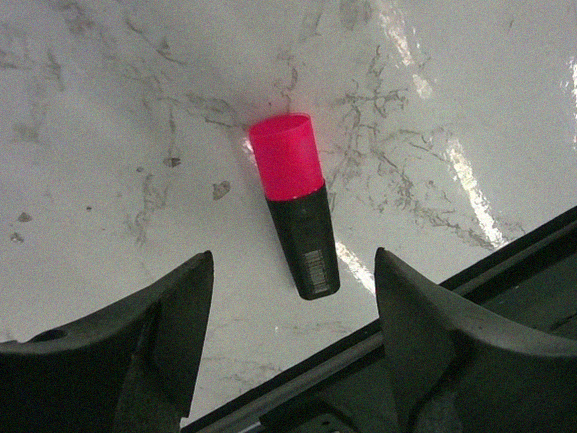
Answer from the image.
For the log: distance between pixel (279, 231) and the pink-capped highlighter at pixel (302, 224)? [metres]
0.012 m or so.
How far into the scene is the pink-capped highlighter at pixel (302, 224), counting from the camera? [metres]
The camera is 0.180 m from the pink-capped highlighter at pixel (302, 224).
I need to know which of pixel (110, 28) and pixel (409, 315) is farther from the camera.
Pixel (110, 28), it's more distant.
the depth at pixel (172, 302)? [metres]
0.101 m, roughly.
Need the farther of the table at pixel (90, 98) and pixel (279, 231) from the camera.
Pixel (279, 231), by depth.
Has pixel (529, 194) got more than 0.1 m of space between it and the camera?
yes
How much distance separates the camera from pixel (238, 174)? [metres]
Approximately 0.178 m.
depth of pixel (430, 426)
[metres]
0.087 m or so.
